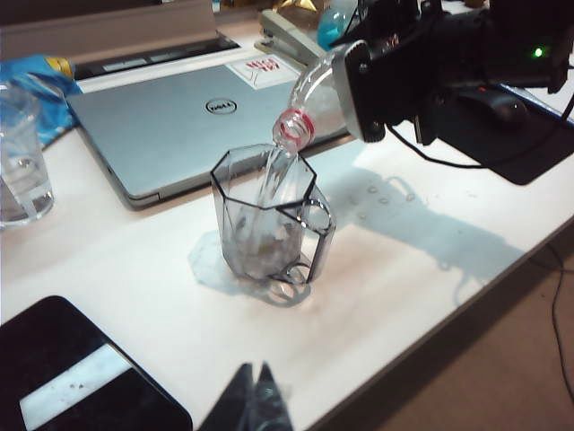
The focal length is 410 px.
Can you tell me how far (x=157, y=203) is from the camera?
0.43m

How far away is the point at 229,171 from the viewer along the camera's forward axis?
32.8 centimetres

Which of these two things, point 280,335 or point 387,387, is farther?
point 387,387

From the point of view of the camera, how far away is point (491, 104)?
1.925ft

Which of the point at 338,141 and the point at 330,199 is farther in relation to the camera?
the point at 338,141

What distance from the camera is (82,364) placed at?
0.29 m

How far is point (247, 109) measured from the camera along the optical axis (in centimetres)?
53.4

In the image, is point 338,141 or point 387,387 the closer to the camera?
point 338,141

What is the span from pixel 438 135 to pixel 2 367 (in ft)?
1.76

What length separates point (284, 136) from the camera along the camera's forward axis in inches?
12.79

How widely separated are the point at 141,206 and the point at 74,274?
0.310 ft

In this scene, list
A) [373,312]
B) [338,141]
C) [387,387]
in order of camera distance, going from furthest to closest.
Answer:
[387,387] > [338,141] > [373,312]

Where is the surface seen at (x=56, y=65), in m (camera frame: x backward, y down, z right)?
(-0.524, -0.194, -0.306)

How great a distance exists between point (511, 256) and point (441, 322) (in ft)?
0.40

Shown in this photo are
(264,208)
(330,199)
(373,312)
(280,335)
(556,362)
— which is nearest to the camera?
(264,208)

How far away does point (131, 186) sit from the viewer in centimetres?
41.0

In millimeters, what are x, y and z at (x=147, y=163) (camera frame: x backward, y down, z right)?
(-438, -57, -158)

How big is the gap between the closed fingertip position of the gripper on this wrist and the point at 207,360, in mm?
233

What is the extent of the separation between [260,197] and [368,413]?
0.91 meters

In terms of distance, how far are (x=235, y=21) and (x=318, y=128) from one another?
23.00 inches

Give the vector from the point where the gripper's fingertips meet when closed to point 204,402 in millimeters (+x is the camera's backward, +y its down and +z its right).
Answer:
(-193, 93, -55)

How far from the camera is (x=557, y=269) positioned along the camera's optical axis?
1.48m

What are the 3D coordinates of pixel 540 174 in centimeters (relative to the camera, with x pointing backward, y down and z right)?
(-51.7, -5.3, 31.0)

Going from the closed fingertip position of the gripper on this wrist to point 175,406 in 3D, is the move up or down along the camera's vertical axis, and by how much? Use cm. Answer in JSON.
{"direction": "down", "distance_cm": 8.9}

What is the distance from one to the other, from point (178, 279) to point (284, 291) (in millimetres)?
95

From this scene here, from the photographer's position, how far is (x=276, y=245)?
0.32 meters

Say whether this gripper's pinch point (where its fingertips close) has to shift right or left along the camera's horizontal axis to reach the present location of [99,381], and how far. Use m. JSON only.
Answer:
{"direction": "left", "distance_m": 0.125}
